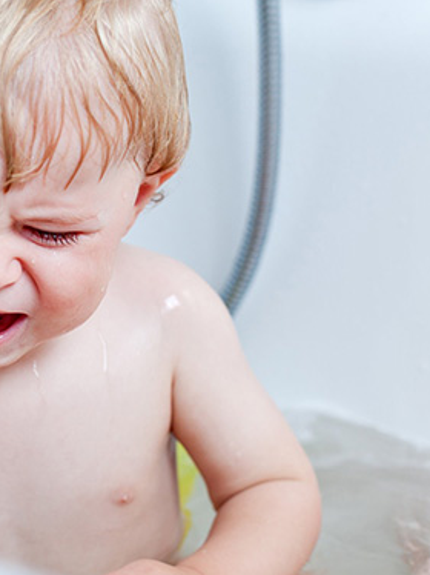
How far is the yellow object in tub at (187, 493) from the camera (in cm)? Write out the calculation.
Edge pixels: (176, 443), (183, 543)
Actual span ~ 8.1 cm
Span in pixels = sqrt((183 - 176)**2 + (543 - 443)**2) = 100 px
Focal length ~ 1200 px
Distance = focal length * actual span / span in pixels = 1200 * 8.1 / 100 = 97.2 cm
